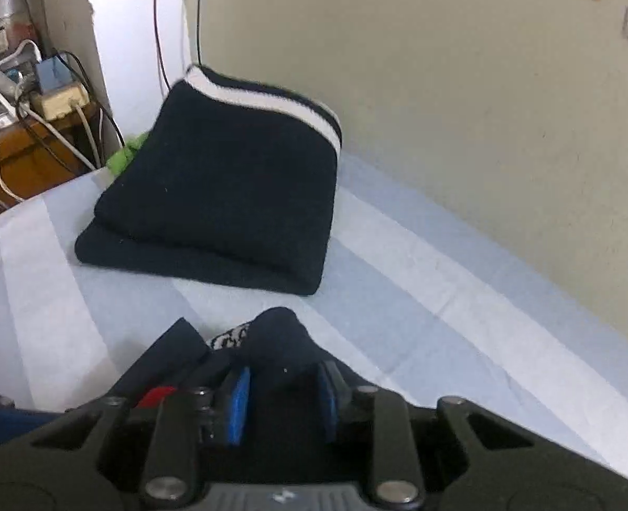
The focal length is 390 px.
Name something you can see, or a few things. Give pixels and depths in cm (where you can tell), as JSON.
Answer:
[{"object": "wooden desk", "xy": [3, 151]}, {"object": "light blue striped bed sheet", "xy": [422, 304], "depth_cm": 29.0}]

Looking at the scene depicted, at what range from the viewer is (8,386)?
0.661 ft

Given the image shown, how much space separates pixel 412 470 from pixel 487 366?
21.6cm

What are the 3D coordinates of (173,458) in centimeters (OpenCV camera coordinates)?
(-2.6, 3.7, 6.1)

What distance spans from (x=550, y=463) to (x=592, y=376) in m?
0.258

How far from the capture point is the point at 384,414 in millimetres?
82

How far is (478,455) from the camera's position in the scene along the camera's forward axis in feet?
0.205

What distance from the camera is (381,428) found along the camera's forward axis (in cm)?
7.5

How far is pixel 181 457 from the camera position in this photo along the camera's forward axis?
62 millimetres

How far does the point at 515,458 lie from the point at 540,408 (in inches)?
8.25

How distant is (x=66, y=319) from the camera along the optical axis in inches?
9.95

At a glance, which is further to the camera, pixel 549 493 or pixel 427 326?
pixel 427 326

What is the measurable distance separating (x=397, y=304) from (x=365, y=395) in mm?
200

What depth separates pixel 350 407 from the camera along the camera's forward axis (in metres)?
0.094

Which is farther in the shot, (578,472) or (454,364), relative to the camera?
(454,364)

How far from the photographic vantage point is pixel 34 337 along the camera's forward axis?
0.781ft

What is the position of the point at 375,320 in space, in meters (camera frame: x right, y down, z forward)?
(0.045, 0.047, 0.277)

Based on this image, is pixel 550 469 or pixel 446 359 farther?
pixel 446 359
